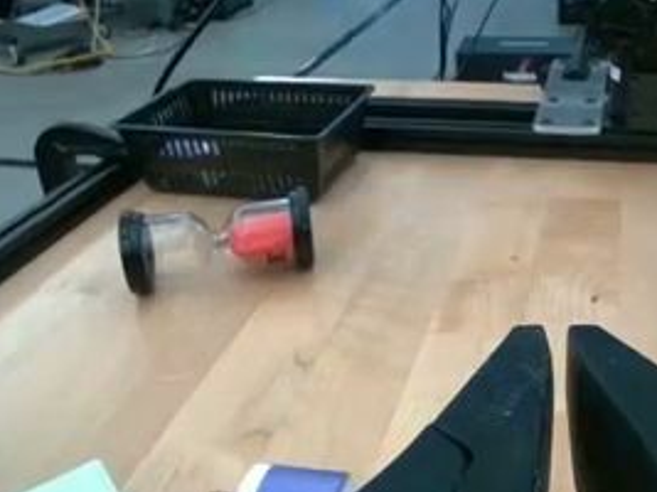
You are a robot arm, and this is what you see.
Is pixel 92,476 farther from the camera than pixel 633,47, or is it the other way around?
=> pixel 633,47
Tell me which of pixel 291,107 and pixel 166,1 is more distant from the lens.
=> pixel 166,1
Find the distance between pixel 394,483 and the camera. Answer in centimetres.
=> 6.5
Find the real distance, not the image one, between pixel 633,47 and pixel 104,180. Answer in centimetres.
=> 37.9
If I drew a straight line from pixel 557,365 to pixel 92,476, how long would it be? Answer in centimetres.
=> 19.5
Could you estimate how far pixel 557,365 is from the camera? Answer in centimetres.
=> 35.5
